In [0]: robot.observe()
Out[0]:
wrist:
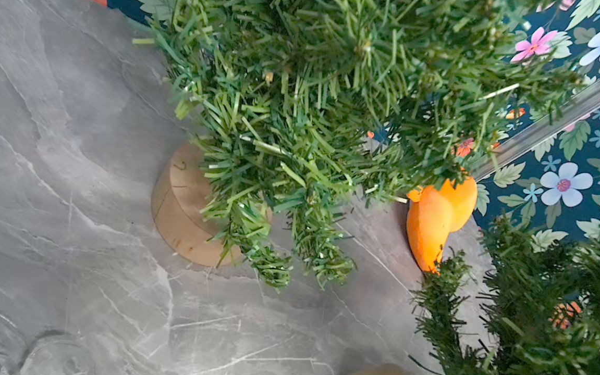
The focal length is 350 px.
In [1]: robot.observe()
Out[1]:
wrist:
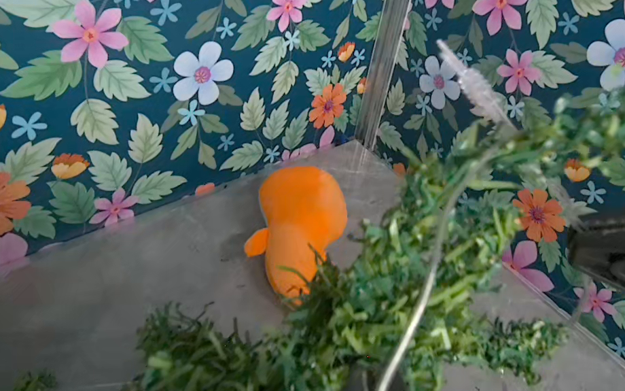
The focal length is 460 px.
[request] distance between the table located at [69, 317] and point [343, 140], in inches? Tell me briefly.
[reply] Around 20.8 inches, point to point.
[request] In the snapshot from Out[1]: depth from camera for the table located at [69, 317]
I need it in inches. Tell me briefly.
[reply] Estimated at 22.7 inches.
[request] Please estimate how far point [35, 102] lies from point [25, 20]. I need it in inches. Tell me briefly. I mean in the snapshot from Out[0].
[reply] About 3.9 inches, straight-line.
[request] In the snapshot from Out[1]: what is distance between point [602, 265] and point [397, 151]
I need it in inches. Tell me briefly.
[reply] Just about 30.4 inches.
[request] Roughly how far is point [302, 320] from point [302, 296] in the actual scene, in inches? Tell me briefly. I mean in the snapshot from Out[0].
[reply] About 1.0 inches.
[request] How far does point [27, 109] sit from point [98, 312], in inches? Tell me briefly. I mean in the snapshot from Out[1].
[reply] Approximately 8.8 inches.
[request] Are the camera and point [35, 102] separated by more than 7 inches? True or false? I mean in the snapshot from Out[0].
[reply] True
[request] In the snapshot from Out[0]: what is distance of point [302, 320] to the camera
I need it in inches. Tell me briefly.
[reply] 14.2 inches.
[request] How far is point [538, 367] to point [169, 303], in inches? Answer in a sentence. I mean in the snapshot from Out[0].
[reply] My estimate is 10.1 inches.
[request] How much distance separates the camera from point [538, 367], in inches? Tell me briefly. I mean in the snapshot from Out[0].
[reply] Roughly 7.2 inches from the viewpoint.
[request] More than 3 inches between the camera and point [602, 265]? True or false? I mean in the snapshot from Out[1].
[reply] True
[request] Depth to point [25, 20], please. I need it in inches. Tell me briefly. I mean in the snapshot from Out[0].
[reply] Close to 13.6 inches.
